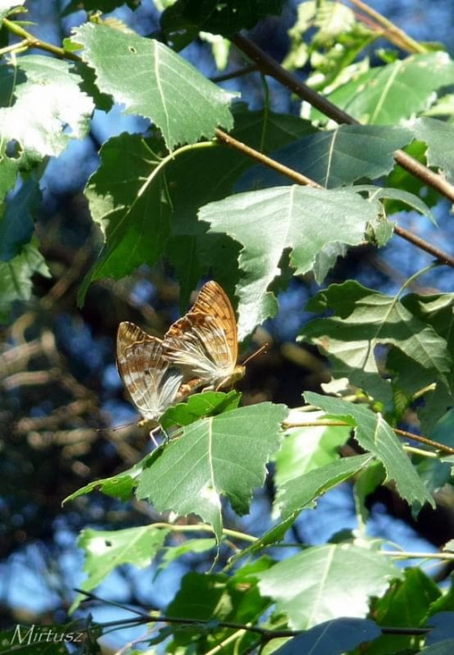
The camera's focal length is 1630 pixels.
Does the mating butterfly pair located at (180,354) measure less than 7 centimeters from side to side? yep
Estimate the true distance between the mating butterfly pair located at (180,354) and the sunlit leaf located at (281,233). 5.9 centimeters
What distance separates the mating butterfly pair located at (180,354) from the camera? 57.4 centimeters
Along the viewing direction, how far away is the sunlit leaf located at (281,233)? 55.0 centimeters
